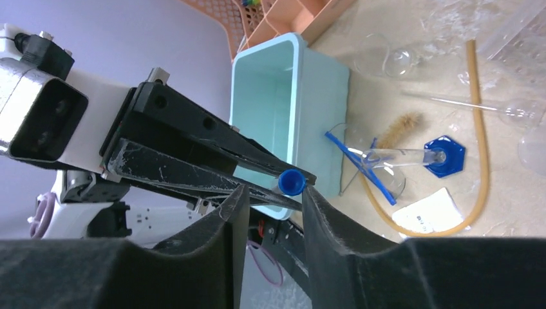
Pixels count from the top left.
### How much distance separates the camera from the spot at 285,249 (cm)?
Close to 65.4cm.

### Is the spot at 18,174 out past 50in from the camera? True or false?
false

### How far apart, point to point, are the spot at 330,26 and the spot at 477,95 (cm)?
About 30.8cm.

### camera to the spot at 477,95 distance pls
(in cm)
34.6cm.

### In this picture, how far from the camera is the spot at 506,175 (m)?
The camera is 0.323m from the spot at 506,175.

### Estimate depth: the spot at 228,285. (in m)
About 0.078m.

